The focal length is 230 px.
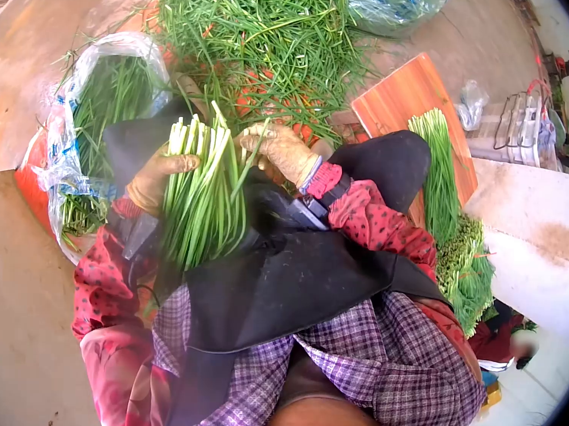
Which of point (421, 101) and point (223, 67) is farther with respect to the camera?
point (223, 67)

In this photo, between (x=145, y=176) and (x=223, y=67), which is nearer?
(x=145, y=176)

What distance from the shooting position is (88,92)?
363mm

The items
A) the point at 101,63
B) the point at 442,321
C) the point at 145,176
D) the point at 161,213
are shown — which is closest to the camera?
the point at 442,321

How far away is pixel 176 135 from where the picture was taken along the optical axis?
278 millimetres

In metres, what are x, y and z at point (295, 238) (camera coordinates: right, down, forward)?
(0.014, 0.032, 0.294)

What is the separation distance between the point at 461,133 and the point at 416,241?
61.0cm

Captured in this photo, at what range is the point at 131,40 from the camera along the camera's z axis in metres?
0.359

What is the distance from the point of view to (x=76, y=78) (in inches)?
12.36

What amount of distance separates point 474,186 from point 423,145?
0.576 meters

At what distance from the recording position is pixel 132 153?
0.328m

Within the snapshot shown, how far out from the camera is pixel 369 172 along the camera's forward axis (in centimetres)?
43.7

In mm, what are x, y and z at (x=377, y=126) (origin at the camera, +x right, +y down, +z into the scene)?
(242, -218, 534)

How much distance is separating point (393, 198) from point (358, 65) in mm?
660

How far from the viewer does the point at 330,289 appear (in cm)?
22.5

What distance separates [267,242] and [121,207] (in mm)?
247

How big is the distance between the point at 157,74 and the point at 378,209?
1.801ft

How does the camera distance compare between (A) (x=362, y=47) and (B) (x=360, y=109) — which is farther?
(A) (x=362, y=47)

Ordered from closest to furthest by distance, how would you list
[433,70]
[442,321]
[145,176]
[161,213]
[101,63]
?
[442,321], [145,176], [161,213], [101,63], [433,70]

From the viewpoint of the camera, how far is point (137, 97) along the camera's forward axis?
44.1 cm

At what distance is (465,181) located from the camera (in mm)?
678

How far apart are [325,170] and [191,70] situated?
24.38 inches

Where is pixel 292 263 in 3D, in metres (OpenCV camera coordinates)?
(0.009, 0.056, 0.258)
